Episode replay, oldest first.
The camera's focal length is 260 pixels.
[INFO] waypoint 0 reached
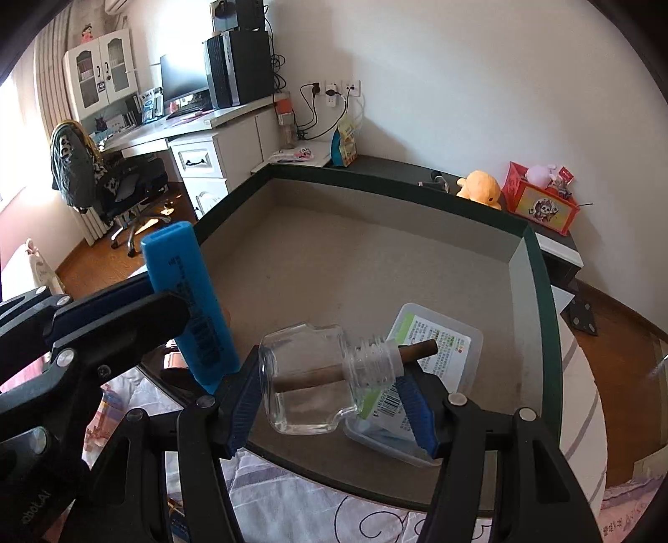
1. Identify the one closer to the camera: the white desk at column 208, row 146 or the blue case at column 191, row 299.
The closer one is the blue case.
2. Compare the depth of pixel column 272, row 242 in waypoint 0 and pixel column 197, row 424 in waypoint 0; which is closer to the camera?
The nearer one is pixel column 197, row 424 in waypoint 0.
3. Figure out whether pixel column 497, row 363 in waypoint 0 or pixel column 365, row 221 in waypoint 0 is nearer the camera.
Pixel column 497, row 363 in waypoint 0, by the look of it.
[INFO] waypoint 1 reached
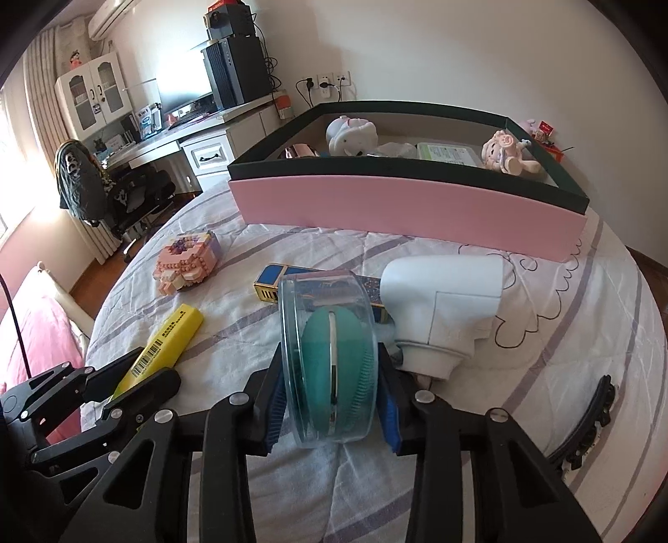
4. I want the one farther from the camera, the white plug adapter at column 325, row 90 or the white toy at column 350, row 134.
My answer is the white plug adapter.
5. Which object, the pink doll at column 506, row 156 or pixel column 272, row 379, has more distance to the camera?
I'd go with the pink doll at column 506, row 156.
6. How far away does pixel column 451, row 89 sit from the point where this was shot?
Its depth is about 858 millimeters.
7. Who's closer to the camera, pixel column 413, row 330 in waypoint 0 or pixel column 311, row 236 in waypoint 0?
Pixel column 413, row 330 in waypoint 0, it seems.
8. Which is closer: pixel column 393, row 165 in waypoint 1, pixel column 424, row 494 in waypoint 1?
Pixel column 424, row 494 in waypoint 1, it seems.
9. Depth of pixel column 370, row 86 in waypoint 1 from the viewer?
Maybe 987 millimeters.
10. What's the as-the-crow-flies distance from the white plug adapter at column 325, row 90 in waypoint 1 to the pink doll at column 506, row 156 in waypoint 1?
The distance is about 1267 millimeters.
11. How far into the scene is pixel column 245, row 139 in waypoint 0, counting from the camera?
Maybe 913 millimeters.
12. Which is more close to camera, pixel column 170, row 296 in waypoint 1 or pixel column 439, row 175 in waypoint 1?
Should be pixel column 439, row 175 in waypoint 1.
